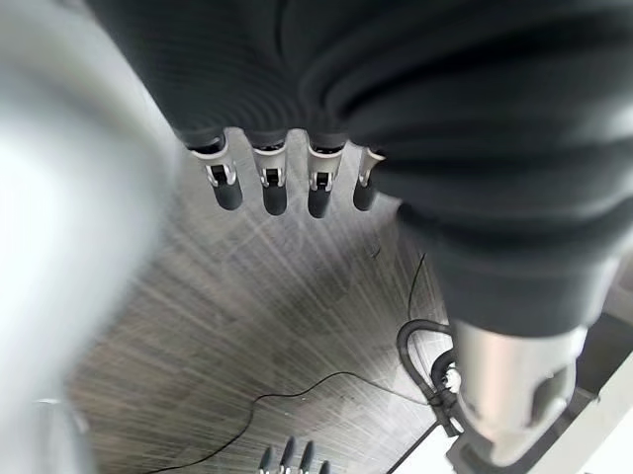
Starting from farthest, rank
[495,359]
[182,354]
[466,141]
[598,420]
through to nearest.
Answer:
[182,354] > [598,420] > [495,359] > [466,141]

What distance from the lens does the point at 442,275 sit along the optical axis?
0.214 feet

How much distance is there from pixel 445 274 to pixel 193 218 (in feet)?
2.184

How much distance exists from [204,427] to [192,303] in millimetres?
582

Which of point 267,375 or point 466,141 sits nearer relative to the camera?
point 466,141

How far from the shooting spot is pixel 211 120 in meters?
0.076

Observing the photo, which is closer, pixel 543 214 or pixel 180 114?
pixel 543 214

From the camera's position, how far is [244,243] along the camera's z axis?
2.452 feet

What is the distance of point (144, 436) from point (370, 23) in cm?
124.6

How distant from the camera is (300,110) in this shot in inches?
2.66

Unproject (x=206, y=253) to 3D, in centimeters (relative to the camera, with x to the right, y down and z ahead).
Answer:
(-27.2, -0.4, 71.4)

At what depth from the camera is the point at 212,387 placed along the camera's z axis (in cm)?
99.0

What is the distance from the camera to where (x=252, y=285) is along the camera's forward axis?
836 millimetres

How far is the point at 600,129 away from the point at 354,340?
1.248 metres

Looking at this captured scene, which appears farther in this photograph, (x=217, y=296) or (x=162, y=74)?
(x=217, y=296)

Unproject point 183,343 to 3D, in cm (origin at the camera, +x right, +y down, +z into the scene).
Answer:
(-37.9, 23.8, 83.6)

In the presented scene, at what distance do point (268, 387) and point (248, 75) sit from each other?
1.207m

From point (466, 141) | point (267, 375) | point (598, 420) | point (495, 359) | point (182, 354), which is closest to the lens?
point (466, 141)

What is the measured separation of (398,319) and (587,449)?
71.4cm

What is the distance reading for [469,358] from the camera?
7.8cm

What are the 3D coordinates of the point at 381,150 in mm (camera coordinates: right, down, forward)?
(11, -21, 62)

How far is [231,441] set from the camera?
121.7 cm

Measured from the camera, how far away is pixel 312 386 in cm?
126.9
